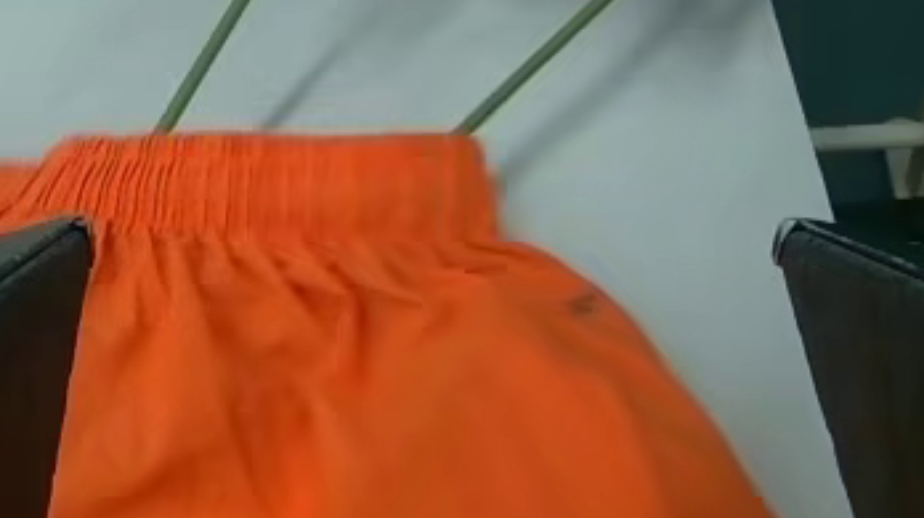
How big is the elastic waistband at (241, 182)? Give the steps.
Physical span ~ 12.7 cm
Edge pixels: (33, 179), (490, 187)
Apparent span = sqrt((490 - 33)**2 + (187 - 179)**2) = 457 px
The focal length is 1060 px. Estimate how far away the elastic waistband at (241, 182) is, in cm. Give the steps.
Distance from the camera = focal length * physical span / apparent span = 1060 * 12.7 / 457 = 29.5 cm
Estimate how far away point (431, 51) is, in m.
0.340
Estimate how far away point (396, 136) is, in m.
0.293
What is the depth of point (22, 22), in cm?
41.2
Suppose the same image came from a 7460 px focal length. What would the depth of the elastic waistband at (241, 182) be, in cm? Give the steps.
Distance from the camera = focal length * physical span / apparent span = 7460 * 12.7 / 457 = 207.3 cm
